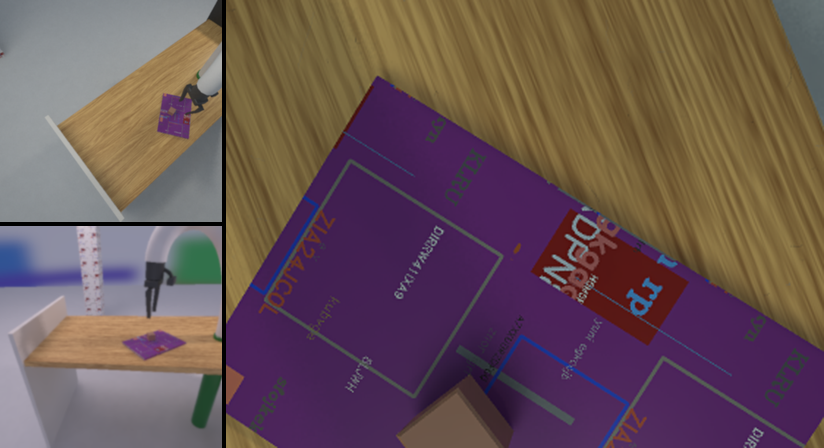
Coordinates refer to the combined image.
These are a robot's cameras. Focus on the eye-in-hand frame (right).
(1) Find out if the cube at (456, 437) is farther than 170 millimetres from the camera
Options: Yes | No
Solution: Yes
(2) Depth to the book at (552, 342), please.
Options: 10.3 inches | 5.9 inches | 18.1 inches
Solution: 10.3 inches
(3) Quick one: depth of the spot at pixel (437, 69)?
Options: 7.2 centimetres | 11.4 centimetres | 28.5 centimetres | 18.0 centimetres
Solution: 28.5 centimetres
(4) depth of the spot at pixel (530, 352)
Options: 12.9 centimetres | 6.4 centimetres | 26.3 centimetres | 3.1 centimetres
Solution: 26.3 centimetres
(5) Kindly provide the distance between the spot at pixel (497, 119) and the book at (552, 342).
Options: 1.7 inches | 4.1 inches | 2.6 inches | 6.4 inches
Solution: 4.1 inches
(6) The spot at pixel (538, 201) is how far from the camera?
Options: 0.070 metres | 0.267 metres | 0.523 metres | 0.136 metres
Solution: 0.267 metres
